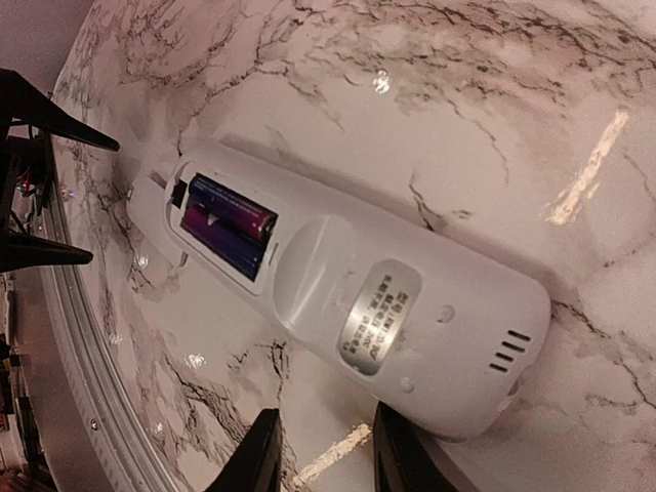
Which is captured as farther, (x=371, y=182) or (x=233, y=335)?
(x=233, y=335)

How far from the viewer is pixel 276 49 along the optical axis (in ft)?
0.432

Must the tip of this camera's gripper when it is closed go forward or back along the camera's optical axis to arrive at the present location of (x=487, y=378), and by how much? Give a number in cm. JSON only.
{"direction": "back", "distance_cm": 3.1}

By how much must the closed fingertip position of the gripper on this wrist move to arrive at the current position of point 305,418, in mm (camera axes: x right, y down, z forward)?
(-7, 10, 18)

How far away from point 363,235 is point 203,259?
62 mm

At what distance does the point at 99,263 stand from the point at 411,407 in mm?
236

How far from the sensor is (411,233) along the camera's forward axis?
3.17 inches

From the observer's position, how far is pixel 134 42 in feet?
0.758

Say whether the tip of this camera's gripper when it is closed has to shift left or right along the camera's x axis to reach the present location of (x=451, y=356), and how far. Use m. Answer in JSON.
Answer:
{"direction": "right", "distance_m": 0.025}

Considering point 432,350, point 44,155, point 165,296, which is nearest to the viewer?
point 432,350

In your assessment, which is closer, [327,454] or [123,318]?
[327,454]

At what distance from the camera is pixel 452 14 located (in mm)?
90

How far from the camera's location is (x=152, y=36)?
0.689 ft

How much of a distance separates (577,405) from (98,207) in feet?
0.961

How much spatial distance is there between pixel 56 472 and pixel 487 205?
2.273 feet

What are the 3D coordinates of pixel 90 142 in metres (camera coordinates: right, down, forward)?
(-0.126, -0.055, 0.161)

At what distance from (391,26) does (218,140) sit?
87 millimetres

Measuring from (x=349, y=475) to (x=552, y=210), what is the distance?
10.2cm

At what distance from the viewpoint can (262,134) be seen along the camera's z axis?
0.432ft

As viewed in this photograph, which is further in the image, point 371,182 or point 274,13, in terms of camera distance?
point 274,13

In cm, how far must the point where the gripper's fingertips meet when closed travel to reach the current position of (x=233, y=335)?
5.7

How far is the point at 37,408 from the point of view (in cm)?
43.3

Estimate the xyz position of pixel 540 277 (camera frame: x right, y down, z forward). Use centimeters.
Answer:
(5.4, 0.8, 7.5)

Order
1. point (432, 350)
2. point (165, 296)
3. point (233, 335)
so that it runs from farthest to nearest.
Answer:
point (165, 296) → point (233, 335) → point (432, 350)

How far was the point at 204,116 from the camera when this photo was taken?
156mm

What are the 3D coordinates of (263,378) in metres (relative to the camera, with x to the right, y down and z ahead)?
(-0.021, 0.050, 0.124)

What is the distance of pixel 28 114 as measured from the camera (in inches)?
5.09
